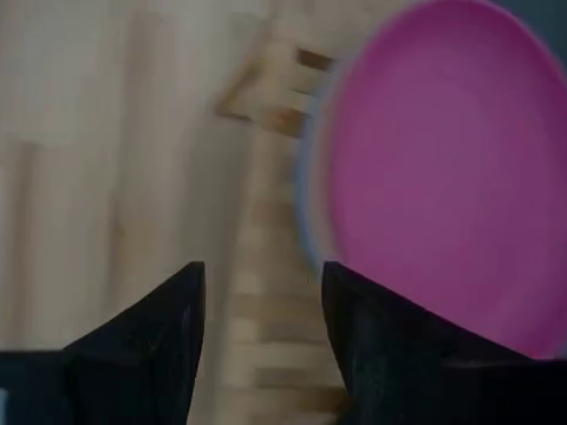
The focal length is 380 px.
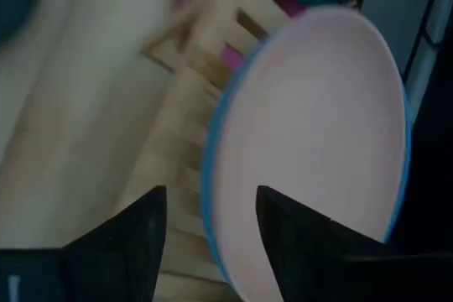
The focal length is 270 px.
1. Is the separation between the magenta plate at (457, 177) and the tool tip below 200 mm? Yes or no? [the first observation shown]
Yes.
